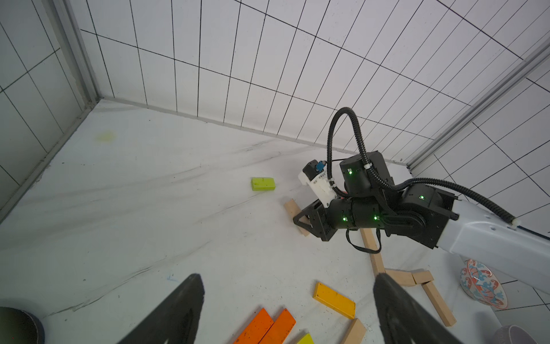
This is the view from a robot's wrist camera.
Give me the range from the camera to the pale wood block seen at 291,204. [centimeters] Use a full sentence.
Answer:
The camera sees the pale wood block seen at 291,204 at a depth of 51.1 cm.
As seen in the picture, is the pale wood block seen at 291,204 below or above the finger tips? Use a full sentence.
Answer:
In the picture, the pale wood block seen at 291,204 is above the finger tips.
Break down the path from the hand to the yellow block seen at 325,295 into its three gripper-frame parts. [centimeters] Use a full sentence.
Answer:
Getting the fingertips onto the yellow block seen at 325,295 requires moving 8.4 cm right, 30.1 cm down and 18.5 cm forward.
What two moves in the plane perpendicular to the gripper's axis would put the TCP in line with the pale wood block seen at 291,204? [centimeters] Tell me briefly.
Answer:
The gripper should go 1.8 cm right and 21.4 cm down.
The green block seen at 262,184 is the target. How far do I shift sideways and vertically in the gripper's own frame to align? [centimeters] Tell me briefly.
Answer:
It's 5.6 cm left and 16.2 cm down.
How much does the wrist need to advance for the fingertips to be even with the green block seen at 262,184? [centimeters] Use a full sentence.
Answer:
Along where the gripper points, the separation between its tips and the green block seen at 262,184 is 36.9 cm.
